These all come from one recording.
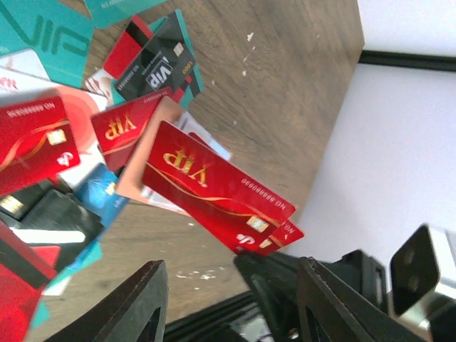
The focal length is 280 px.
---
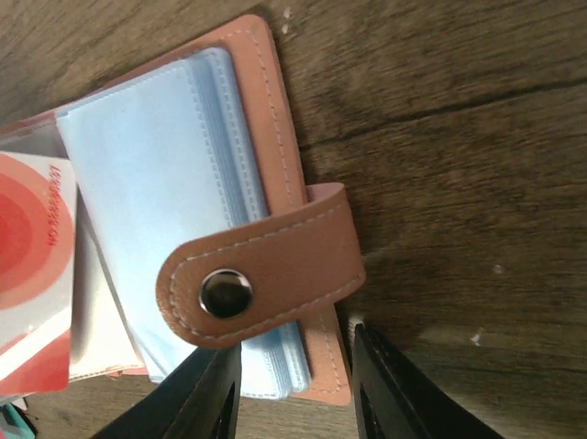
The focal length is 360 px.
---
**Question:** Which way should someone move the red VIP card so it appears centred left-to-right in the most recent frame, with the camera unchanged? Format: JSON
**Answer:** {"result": "right"}

